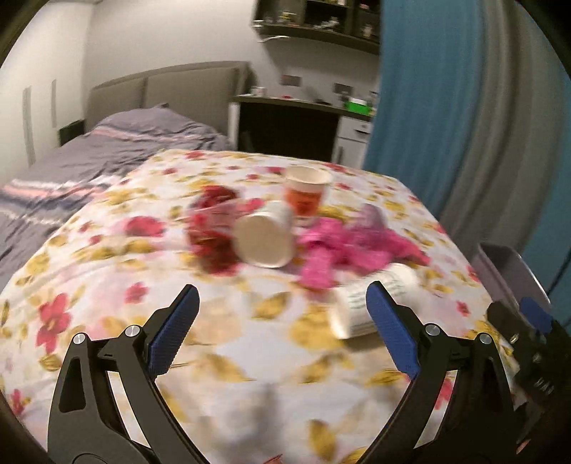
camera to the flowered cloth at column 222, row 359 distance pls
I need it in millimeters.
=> The depth is 160 millimeters.
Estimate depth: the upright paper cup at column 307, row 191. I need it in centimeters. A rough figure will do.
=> Roughly 31 centimeters from the viewpoint.
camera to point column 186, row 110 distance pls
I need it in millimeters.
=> 1423 millimeters from the camera.
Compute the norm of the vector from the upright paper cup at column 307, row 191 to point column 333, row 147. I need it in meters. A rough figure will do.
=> My estimate is 1.22 meters.
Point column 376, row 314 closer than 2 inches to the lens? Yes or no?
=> No.
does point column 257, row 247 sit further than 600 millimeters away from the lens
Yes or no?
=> No.
